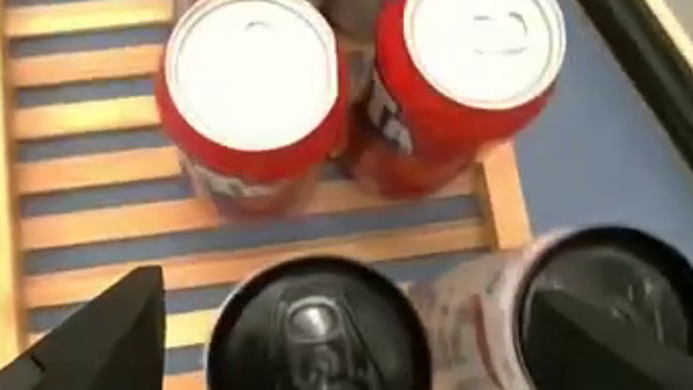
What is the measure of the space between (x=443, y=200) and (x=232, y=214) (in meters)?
0.11

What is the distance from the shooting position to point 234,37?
0.21 meters

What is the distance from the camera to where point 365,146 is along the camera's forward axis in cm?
28.6

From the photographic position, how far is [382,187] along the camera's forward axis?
0.32 m

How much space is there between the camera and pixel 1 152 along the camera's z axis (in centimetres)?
30.9

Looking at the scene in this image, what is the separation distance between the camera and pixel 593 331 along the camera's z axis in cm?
9.2

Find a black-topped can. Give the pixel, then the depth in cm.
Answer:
(314,362), 15.7 cm

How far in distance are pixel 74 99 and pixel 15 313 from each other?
114mm

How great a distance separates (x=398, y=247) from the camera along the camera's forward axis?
329 mm

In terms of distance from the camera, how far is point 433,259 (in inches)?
12.97

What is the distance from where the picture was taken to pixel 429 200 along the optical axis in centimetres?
33.7

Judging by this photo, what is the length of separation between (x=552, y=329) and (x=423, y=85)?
131 millimetres

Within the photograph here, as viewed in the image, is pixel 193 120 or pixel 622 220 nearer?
pixel 193 120

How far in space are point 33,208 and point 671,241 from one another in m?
0.32

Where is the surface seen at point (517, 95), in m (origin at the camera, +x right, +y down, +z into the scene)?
(0.055, -0.032, 0.220)

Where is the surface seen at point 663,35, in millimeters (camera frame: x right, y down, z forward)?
(162, -81, 353)

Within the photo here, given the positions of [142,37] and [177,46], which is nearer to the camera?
[177,46]
